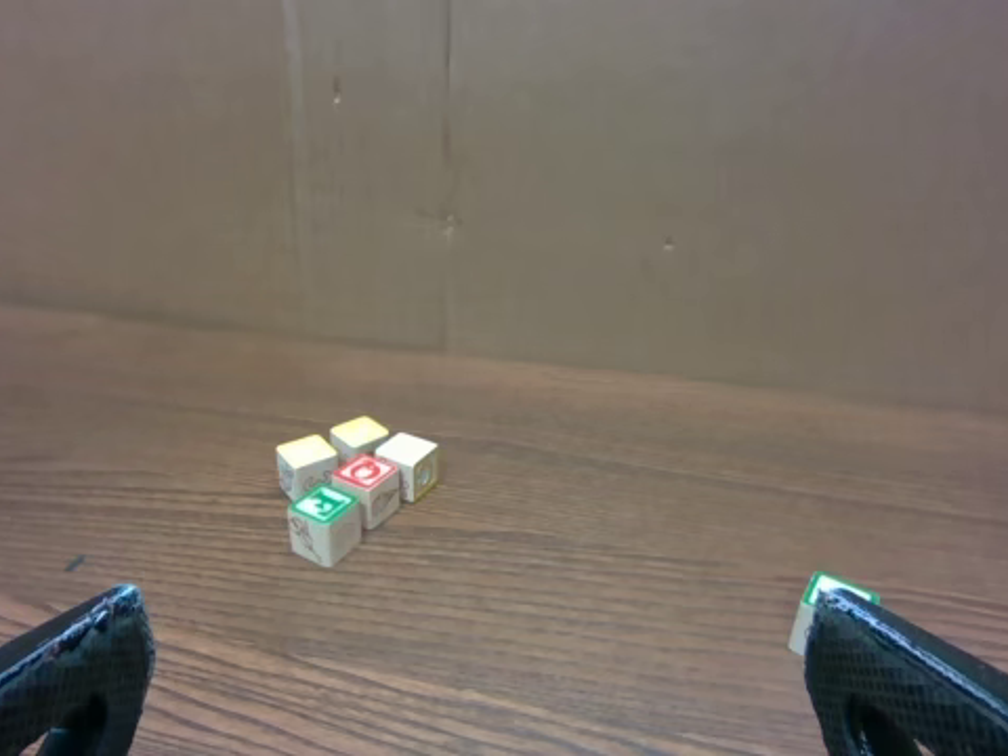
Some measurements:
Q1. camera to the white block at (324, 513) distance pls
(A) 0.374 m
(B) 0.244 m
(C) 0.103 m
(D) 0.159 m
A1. (A)

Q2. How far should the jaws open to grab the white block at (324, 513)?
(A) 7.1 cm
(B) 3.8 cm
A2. (B)

